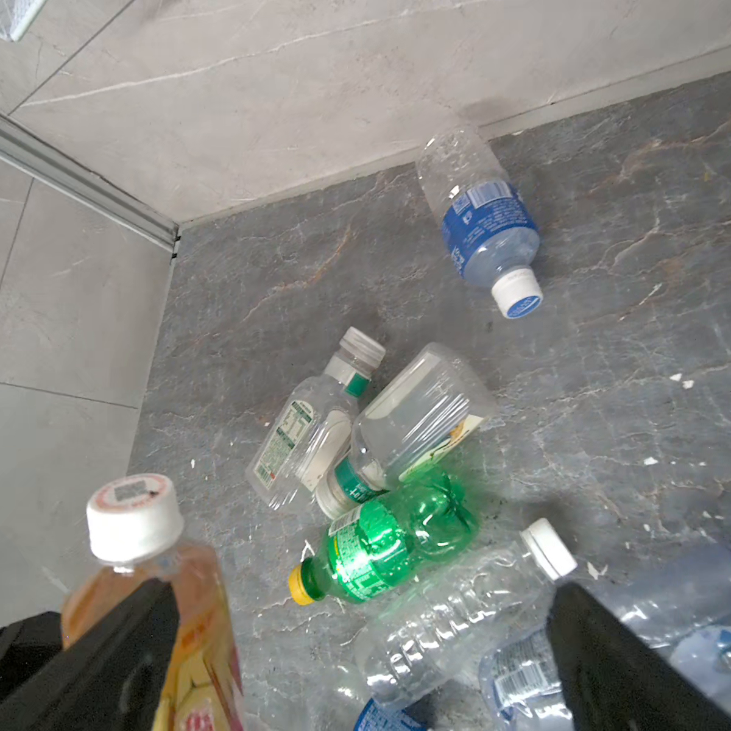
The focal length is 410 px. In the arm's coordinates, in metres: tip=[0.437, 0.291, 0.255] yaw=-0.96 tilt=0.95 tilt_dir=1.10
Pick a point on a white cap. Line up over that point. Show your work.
White cap: pixel (551, 554)
Where the gripper would land: (536, 548)
Error right in the image ≈ 0.009 m
Error up in the image ≈ -0.004 m
Image right, in the arm's axes = (cos(yaw), sin(yaw)) = (cos(-0.96), sin(-0.96)) = (0.574, -0.819)
Image up, in the arm's axes = (-sin(yaw), cos(yaw)) = (0.819, 0.574)
Move = error right · image right + error up · image up = 0.009 · (0.574, -0.819) + (-0.004) · (0.819, 0.574) = (0.002, -0.010) m
New position = tip + move = (0.437, 0.291) + (0.002, -0.010) = (0.439, 0.281) m
Length of the move = √(0.002² + (-0.010)²) = 0.010 m
Lined up already (within 0.02 m)? 0.010 < 0.02, so yes
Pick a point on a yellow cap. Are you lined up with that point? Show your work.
Yellow cap: pixel (299, 595)
Where the gripper would land: (536, 548)
Error right in the image ≈ -0.185 m
Error up in the image ≈ -0.038 m
Image right, in the arm's axes = (cos(yaw), sin(yaw)) = (cos(-0.96), sin(-0.96)) = (0.574, -0.819)
Image up, in the arm's axes = (-sin(yaw), cos(yaw)) = (0.819, 0.574)
Move = error right · image right + error up · image up = -0.185 · (0.574, -0.819) + (-0.038) · (0.819, 0.574) = (-0.137, 0.130) m
New position = tip + move = (0.437, 0.291) + (-0.137, 0.130) = (0.300, 0.421) m
Length of the move = √((-0.137)² + 0.130²) = 0.189 m
Lined up (within 0.02 m)? 0.189 ≥ 0.02, so no
